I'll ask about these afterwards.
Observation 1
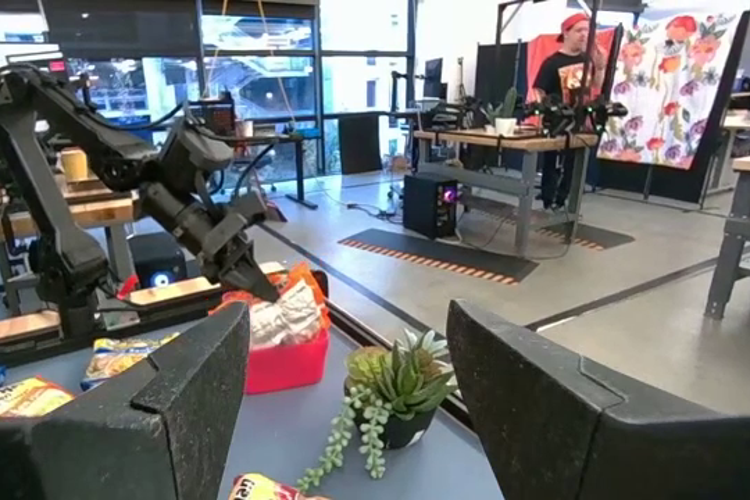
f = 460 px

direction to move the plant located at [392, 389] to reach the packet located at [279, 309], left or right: left
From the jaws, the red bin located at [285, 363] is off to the left as seen in the photo.
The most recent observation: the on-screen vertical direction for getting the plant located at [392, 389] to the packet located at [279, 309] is up
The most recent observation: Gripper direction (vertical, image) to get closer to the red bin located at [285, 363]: down.
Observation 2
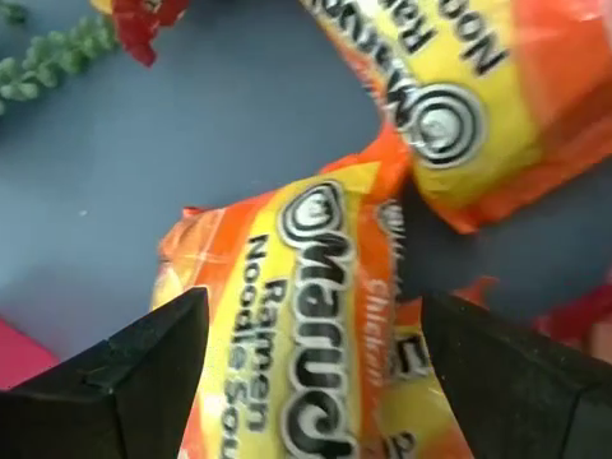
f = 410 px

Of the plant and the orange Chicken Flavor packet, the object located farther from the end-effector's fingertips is the plant.
